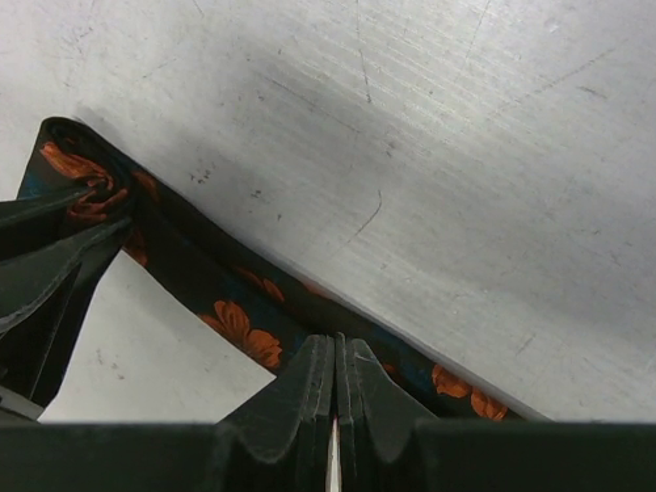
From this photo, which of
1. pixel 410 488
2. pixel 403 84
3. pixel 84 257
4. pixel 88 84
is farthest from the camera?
pixel 88 84

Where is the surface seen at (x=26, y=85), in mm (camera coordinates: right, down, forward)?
(-134, -71, 231)

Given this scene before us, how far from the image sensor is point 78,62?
0.212 m

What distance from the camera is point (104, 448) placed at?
0.102ft

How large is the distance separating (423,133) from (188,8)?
9.2 cm

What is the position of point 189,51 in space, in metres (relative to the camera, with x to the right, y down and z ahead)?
(-0.049, -0.069, 0.186)

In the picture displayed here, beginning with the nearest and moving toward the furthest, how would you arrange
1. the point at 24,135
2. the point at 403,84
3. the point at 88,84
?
the point at 403,84 → the point at 88,84 → the point at 24,135

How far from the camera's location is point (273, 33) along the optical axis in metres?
0.168

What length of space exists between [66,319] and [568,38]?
19.0 cm

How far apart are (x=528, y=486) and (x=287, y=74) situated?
0.529 ft

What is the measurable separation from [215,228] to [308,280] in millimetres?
44

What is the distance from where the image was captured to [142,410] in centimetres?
30.0

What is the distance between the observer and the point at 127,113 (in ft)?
0.691

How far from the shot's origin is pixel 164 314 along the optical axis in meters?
0.253

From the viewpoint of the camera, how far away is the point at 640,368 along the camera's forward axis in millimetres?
157

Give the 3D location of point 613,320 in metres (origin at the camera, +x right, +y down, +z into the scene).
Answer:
(0.088, 0.023, 0.155)

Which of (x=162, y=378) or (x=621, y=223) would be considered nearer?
(x=621, y=223)

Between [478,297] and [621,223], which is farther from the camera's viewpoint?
[478,297]

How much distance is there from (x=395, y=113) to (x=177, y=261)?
114 millimetres

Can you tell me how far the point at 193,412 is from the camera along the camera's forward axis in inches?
10.90

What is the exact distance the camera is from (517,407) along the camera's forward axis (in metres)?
0.183

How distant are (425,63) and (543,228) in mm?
60

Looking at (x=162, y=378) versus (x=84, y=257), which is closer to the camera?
(x=84, y=257)
